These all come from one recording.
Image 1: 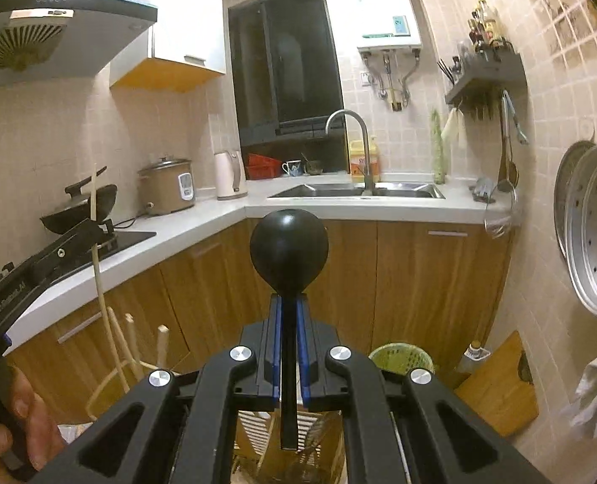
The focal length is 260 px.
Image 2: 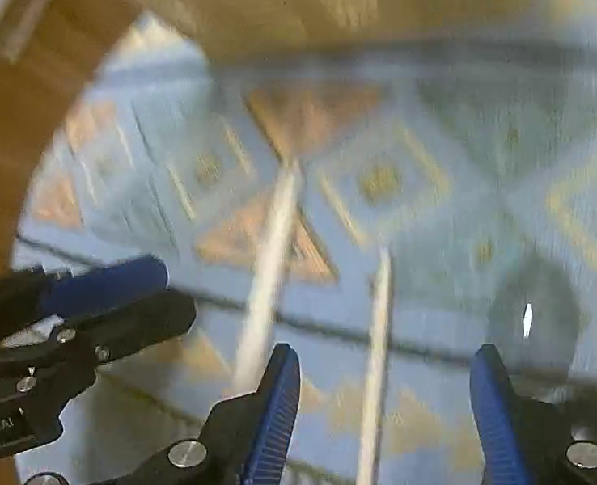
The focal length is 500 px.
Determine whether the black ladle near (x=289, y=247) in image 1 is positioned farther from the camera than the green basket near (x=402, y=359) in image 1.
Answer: no
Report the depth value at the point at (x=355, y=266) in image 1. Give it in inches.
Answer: 37
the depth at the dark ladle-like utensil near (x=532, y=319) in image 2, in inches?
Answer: 6
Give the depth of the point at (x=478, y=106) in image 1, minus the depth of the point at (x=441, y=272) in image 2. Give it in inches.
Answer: 23
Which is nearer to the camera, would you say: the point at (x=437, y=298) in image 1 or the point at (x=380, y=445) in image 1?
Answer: point at (x=380, y=445) in image 1
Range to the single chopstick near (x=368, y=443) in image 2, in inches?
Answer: 7
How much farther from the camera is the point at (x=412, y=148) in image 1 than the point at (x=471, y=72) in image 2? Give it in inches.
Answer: 39
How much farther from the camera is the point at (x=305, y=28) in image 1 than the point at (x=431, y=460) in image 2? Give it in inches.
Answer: 40
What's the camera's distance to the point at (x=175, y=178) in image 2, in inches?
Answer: 11
